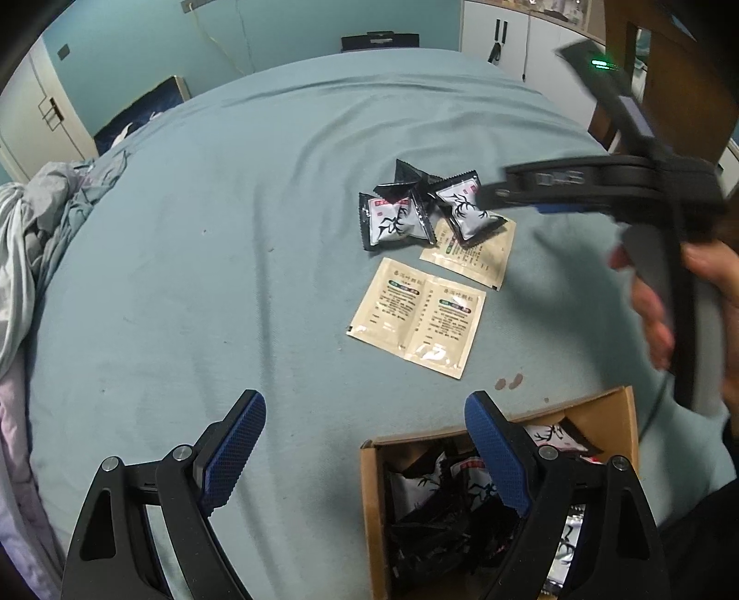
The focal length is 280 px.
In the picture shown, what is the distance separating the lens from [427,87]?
40.5 centimetres

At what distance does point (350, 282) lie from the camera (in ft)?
0.791

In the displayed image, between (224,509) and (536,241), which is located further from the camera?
(536,241)

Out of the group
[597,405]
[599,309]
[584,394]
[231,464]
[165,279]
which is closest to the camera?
[231,464]

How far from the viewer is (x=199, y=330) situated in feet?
0.753

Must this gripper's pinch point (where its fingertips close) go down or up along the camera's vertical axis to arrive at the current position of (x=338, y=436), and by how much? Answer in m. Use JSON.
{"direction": "down", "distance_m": 0.052}

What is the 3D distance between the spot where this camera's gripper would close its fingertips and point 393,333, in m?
0.095

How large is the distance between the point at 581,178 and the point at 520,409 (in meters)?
0.169

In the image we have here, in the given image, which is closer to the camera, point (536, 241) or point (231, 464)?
point (231, 464)

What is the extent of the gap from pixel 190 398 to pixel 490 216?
1.035 feet

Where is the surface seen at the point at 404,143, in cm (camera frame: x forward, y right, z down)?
(32.2, 4.9, -22.3)

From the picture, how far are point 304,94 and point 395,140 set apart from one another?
0.263 m

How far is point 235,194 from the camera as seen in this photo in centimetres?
30.1

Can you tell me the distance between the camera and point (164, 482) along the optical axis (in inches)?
2.11

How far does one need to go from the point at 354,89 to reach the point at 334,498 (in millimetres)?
597

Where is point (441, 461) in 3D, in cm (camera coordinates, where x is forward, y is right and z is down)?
(16.2, 4.8, 9.3)

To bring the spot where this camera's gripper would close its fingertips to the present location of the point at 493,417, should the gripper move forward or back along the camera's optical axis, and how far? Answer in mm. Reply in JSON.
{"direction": "back", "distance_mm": 39}

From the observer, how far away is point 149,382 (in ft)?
0.687

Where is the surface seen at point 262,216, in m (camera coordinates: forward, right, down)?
(0.280, -0.113, -0.107)

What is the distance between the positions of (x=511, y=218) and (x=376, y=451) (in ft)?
0.865

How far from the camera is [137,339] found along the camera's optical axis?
0.750 ft

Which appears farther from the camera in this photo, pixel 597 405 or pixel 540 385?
pixel 540 385

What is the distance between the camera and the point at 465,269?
0.240 metres

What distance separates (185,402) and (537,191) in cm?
29.2

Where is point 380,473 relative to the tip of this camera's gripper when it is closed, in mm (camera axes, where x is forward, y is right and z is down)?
(6, 8, 50)

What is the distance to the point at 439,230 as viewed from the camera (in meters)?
0.259

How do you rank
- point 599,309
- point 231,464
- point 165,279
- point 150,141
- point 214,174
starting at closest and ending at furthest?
1. point 231,464
2. point 599,309
3. point 165,279
4. point 214,174
5. point 150,141
